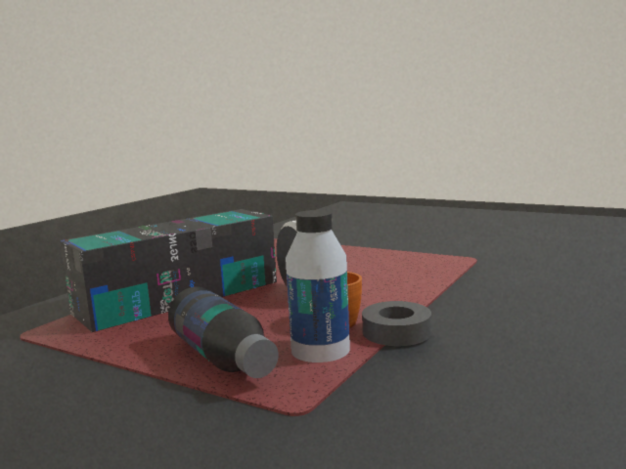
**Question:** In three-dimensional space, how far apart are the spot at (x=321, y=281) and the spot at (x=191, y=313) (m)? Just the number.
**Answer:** 0.116

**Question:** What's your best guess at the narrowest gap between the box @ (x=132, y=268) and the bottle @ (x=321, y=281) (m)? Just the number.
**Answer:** 0.162

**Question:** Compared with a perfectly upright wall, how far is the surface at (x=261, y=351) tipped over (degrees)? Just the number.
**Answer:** 0

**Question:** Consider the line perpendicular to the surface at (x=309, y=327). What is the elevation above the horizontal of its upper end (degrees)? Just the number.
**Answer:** 0

